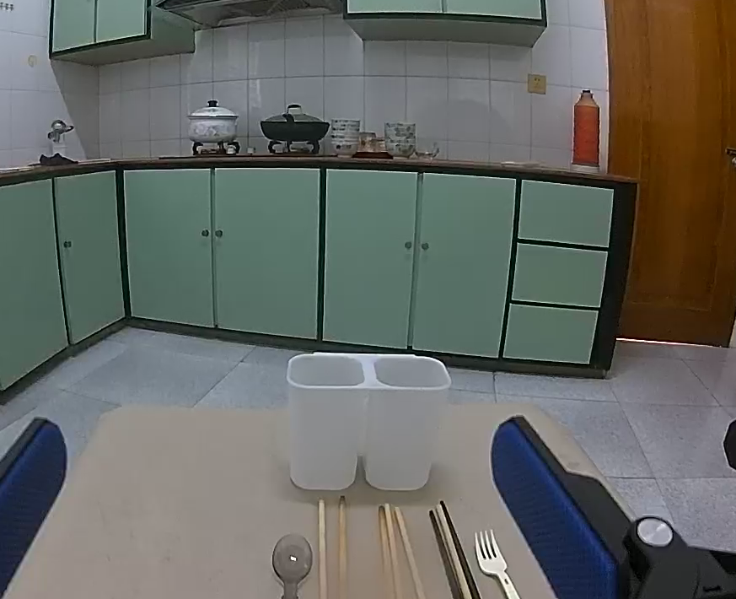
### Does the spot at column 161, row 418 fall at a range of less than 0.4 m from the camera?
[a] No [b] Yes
a

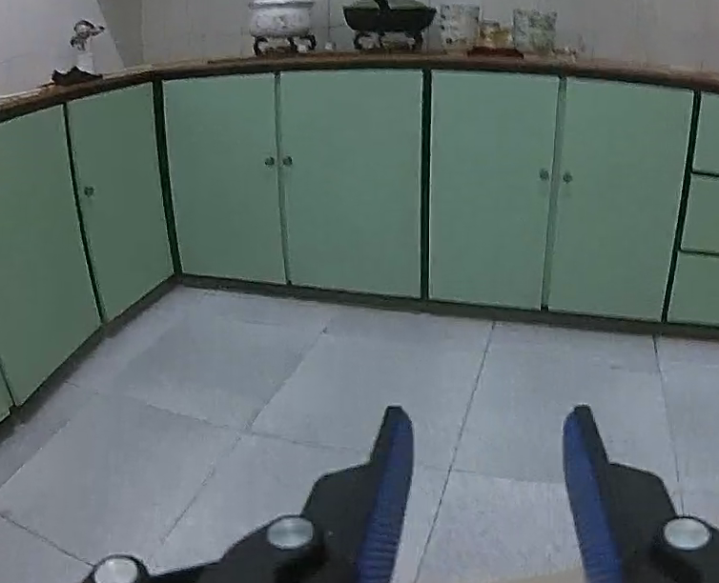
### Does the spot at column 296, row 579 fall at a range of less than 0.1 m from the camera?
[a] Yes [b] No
a

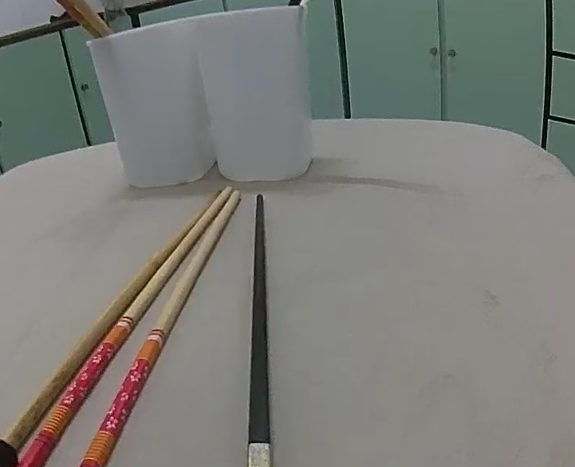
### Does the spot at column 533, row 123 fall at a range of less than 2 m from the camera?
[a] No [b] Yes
b

